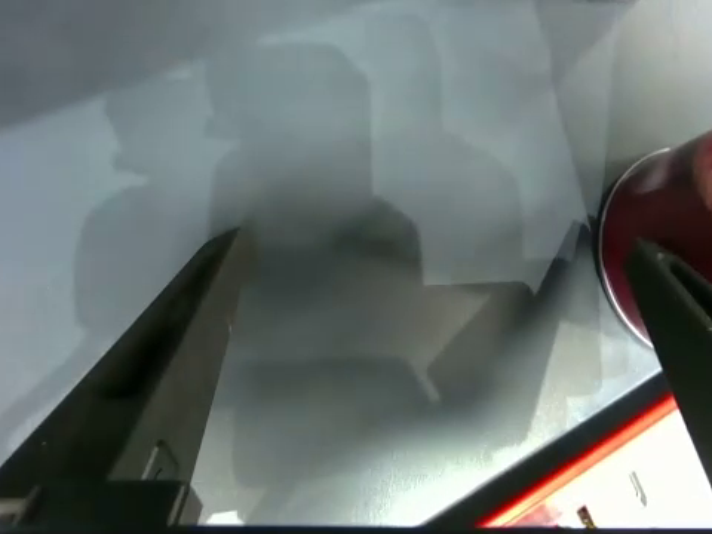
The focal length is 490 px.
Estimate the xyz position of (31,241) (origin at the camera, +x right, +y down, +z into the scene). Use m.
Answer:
(-0.081, -0.006, 0.130)

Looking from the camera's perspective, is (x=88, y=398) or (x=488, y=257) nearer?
(x=88, y=398)

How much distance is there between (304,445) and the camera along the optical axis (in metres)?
0.13

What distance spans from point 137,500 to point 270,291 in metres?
0.07

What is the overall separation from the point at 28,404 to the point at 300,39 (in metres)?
0.12

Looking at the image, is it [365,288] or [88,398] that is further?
[365,288]

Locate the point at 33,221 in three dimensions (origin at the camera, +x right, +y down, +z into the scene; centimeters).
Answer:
(-8.1, -1.1, 13.1)

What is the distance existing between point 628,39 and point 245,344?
155mm

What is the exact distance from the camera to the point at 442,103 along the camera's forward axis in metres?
0.14

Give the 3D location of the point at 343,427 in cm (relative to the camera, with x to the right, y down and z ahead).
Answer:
(-0.3, 4.3, 13.1)

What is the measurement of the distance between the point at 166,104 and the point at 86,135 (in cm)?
2.2

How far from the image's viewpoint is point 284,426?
129 mm

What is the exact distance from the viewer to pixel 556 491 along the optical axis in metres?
0.13

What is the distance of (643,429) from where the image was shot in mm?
137

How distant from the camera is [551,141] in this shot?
0.15 meters

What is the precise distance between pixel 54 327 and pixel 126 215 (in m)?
0.03

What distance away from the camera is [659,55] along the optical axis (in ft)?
0.51

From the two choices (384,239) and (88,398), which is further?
(384,239)

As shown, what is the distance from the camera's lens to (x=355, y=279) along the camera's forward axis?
0.14m

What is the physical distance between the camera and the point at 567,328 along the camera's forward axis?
0.14 m

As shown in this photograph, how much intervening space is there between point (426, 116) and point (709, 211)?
7.9 cm
